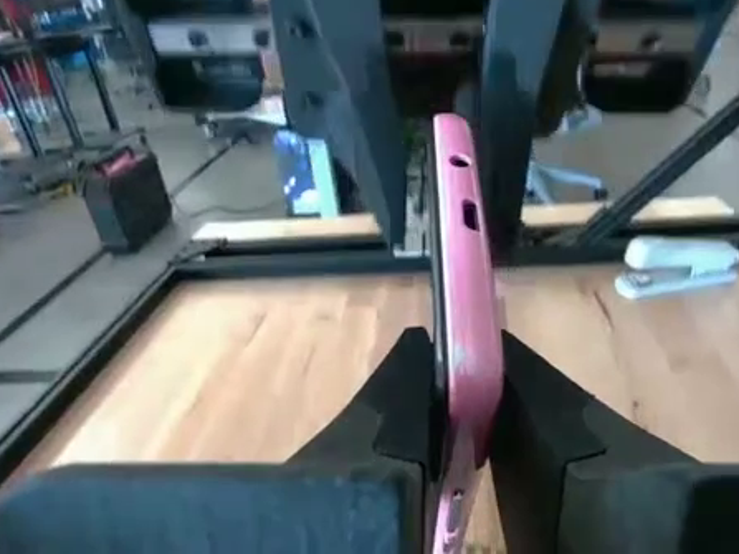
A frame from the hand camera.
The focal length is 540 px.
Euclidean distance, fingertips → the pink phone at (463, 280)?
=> Looks like 28 millimetres.
